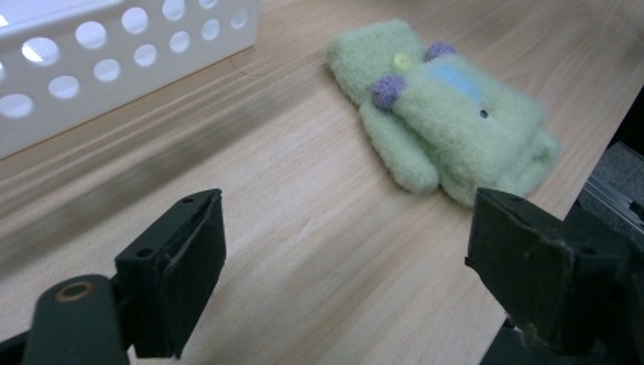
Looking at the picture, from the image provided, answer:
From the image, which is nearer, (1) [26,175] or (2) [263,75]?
(1) [26,175]

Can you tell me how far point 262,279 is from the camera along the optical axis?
116 mm

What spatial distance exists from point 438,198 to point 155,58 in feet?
0.433

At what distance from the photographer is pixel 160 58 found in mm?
131

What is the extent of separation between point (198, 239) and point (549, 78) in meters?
0.240

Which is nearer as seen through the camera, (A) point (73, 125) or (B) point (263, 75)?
(A) point (73, 125)

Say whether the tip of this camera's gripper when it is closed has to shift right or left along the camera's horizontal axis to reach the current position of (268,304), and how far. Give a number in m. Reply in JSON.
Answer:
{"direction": "left", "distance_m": 0.028}

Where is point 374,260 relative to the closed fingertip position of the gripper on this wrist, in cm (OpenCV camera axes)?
(1.1, 2.3, 1.4)

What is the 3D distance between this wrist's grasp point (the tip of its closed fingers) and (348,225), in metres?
0.022

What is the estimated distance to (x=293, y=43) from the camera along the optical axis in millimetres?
179

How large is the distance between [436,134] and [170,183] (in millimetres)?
107

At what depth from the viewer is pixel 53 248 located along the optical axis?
107mm

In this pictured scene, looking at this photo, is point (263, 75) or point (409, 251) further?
point (263, 75)

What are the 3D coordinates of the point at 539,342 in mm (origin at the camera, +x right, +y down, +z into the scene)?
(44, 33, 67)

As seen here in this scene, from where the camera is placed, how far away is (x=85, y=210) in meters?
0.114

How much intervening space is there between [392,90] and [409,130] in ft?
0.063

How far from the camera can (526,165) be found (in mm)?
145

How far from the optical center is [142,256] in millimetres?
62

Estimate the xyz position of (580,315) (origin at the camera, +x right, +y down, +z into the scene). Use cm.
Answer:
(4.8, 2.5, 6.1)

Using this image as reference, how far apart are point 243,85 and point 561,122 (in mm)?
183

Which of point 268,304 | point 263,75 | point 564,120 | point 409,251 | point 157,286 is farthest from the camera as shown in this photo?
point 564,120

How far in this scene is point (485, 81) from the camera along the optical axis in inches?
6.19

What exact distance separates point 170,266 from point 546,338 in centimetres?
7.5

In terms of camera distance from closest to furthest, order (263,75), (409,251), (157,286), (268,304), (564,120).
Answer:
(157,286), (268,304), (409,251), (263,75), (564,120)

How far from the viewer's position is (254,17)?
0.153 meters

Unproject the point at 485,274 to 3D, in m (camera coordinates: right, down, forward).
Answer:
(0.042, 0.024, 0.085)

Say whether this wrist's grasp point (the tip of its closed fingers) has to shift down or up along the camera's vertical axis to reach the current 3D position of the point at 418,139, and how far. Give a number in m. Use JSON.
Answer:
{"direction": "up", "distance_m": 0.027}
